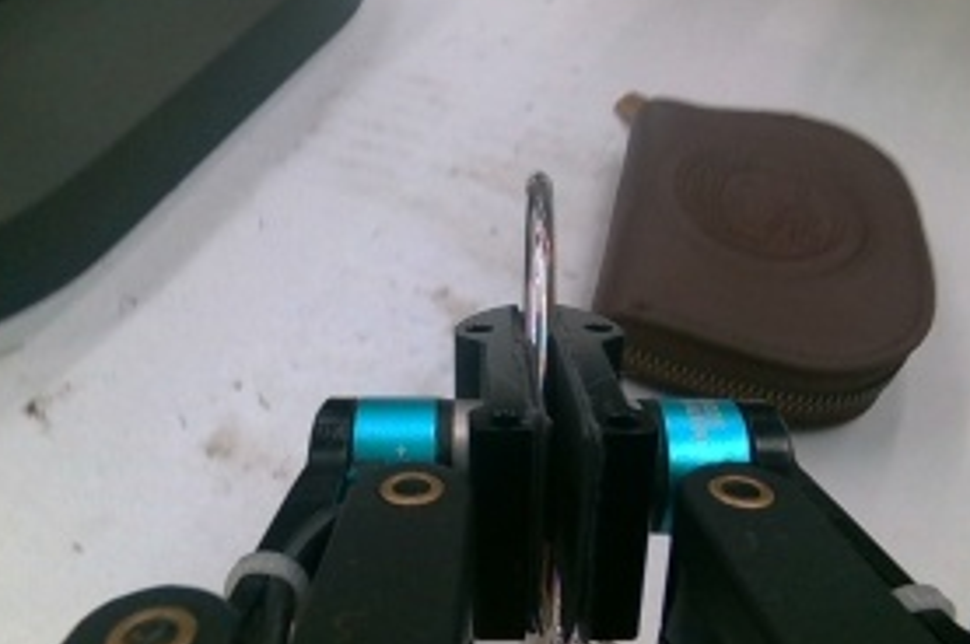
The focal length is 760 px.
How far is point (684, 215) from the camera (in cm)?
21.0
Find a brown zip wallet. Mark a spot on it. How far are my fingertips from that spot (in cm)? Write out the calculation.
Where the fingertips would meet: at (535, 406), depth ≈ 11.2 cm
Brown zip wallet: at (768, 278), depth ≈ 19.7 cm
Forward = object depth - fingertip depth = 19.7 - 11.2 = 8.5 cm
Right of the fingertips ≈ 6.9 cm
Down from the fingertips ≈ -2.8 cm
Straight-line distance = √(forward² + right² + down²) = √(8.5² + 6.9² + (-2.8)²) = 11.3 cm
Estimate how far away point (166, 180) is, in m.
0.242
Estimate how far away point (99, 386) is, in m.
0.199
